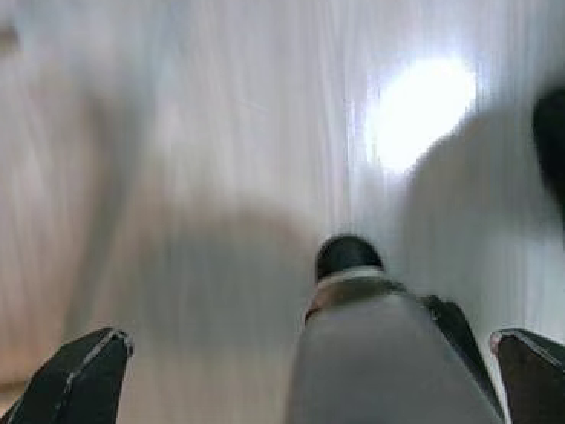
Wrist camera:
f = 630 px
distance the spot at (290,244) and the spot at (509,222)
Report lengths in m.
0.209m
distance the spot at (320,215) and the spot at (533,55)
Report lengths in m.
0.238m
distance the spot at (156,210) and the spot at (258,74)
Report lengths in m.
0.161m
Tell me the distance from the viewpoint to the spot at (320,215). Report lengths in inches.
23.9in
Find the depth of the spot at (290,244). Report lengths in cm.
61.1cm
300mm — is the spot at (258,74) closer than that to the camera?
No
